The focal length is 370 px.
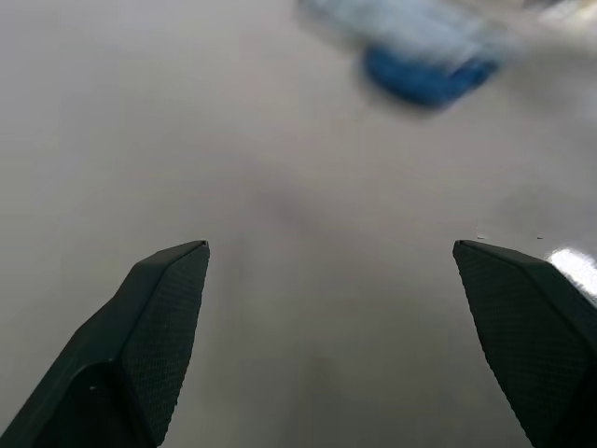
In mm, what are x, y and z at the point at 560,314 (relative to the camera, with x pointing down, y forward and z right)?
(14, 61, 44)

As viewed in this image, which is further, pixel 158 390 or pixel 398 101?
pixel 398 101

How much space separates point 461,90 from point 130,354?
0.889ft

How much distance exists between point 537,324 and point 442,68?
0.24 m

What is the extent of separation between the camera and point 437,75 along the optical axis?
0.814 ft

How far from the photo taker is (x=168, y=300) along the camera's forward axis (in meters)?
0.07

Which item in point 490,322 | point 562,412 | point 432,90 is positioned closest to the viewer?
point 562,412

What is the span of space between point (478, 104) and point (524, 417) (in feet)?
0.82

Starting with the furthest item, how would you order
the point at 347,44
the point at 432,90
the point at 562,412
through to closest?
1. the point at 347,44
2. the point at 432,90
3. the point at 562,412

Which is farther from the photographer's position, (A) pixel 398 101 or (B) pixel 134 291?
(A) pixel 398 101

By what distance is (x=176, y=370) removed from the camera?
0.246 ft

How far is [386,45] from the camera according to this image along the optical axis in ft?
0.91

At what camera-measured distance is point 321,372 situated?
0.10 m

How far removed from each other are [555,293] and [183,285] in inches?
2.89

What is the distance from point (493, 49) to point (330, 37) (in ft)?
0.41

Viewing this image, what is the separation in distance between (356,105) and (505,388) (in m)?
0.20

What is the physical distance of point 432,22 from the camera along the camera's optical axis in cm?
28.4

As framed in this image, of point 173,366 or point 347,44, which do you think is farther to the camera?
point 347,44

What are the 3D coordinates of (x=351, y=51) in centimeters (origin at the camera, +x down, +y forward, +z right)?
(-14.0, 28.5, 4.1)

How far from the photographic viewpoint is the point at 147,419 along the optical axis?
0.203 feet

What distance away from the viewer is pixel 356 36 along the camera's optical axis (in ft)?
0.95

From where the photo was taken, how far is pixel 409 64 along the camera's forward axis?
0.823 ft

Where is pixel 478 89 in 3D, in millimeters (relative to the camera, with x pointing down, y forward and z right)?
(-108, 278, 138)
